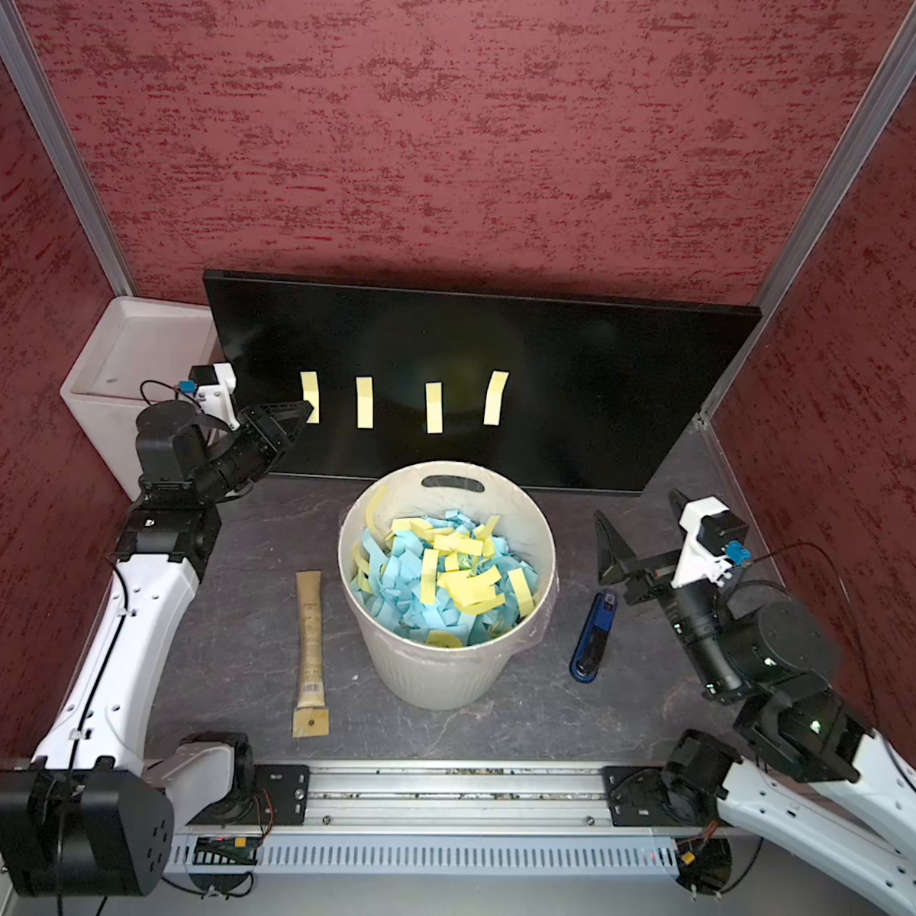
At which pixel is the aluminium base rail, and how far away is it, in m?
(346, 797), 0.761 m
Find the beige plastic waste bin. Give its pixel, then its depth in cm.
(426, 675), 68.7 cm
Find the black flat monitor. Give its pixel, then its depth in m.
(575, 394), 1.157 m
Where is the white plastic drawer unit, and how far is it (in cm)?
(135, 358), 96.6 cm
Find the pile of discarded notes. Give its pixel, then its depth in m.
(446, 578), 0.701 m
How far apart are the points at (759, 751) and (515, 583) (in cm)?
30.5
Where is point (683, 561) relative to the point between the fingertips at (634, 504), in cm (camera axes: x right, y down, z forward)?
0.7, 4.5, -10.1
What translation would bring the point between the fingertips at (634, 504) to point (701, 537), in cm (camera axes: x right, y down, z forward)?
1.5, 2.0, -11.9
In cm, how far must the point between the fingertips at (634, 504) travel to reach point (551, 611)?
15.7
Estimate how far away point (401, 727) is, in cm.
81.5
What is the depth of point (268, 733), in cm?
80.8
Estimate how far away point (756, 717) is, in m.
0.489
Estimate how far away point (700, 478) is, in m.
1.116
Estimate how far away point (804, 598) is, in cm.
96.6
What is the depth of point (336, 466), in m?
1.101
